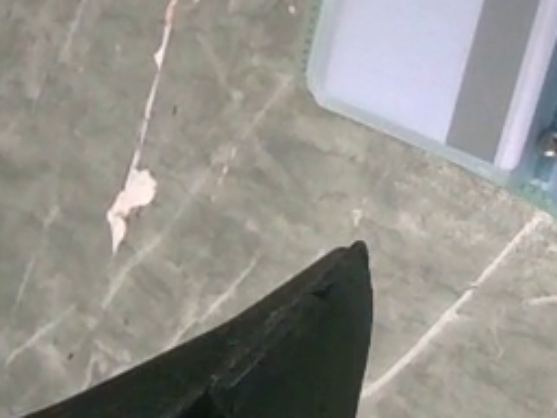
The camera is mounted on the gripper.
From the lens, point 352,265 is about 141 millimeters away.
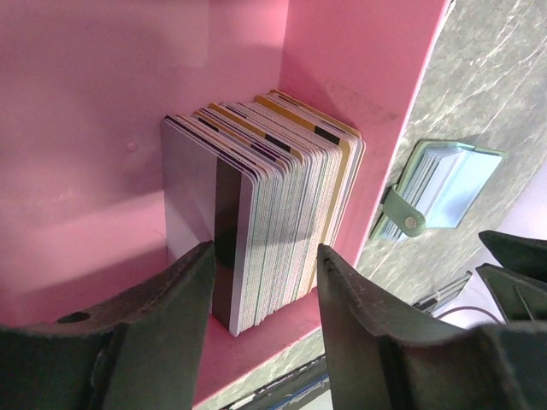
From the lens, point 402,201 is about 299 millimeters away.
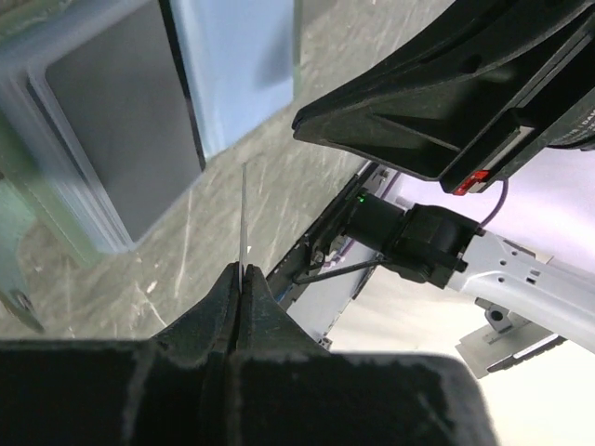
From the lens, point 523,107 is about 180 millimeters away.
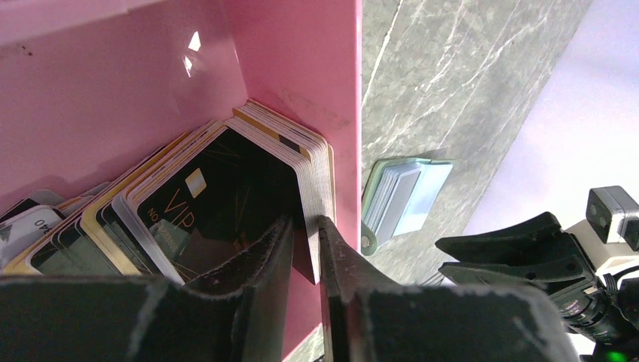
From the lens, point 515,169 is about 735 millimeters away.
